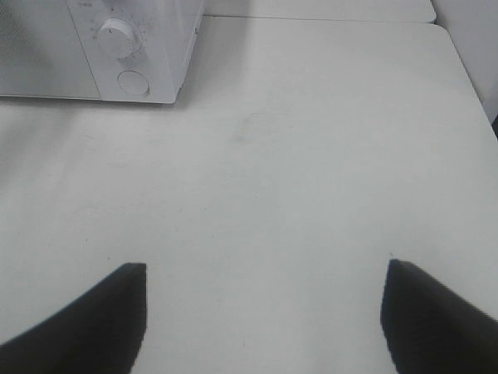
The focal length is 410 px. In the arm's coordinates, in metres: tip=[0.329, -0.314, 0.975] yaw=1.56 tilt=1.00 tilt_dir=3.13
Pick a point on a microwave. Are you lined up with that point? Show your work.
Microwave: pixel (108, 50)
Going straight down, the gripper lands: below the image
Offset right in the image ~ -0.159 m
Offset up in the image ~ 0.331 m
Image right, in the arm's axes = (cos(yaw), sin(yaw)) = (cos(1.56), sin(1.56)) = (0.011, 1.000)
Image up, in the arm's axes = (-sin(yaw), cos(yaw)) = (-1.000, 0.011)
Move = offset right * image right + offset up * image up = -0.159 * (0.011, 1.000) + 0.331 * (-1.000, 0.011) = (-0.333, -0.155) m
Target = tip + move = (0.329, -0.314) + (-0.333, -0.155) = (-0.004, -0.469) m
Distance to move = sqrt((-0.333)**2 + (-0.155)**2) = 0.367 m
Lined up (within 0.02 m)? 0.367 >= 0.02, so no
